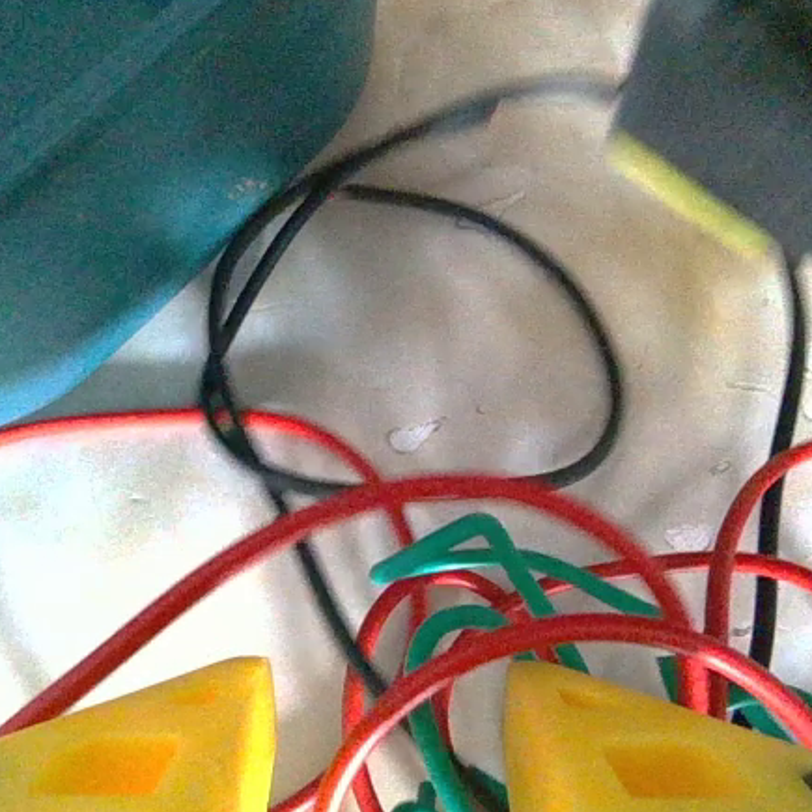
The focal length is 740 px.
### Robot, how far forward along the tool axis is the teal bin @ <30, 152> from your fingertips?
20 millimeters.

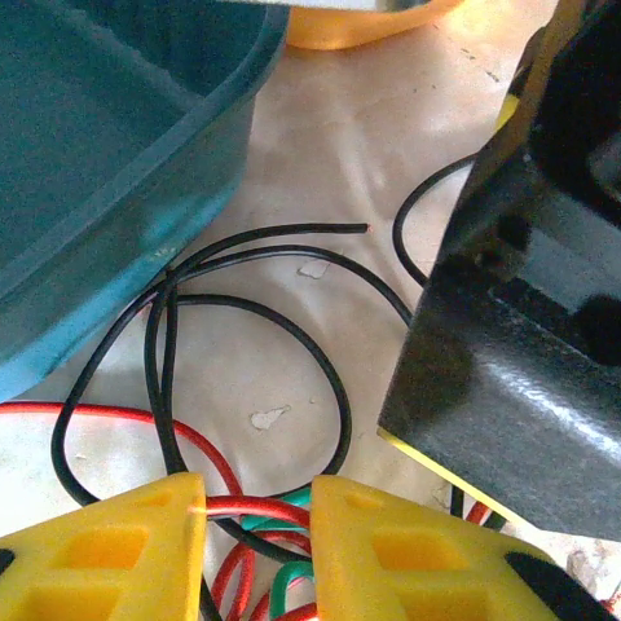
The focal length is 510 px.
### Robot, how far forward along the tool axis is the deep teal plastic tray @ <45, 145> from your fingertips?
118 millimeters.

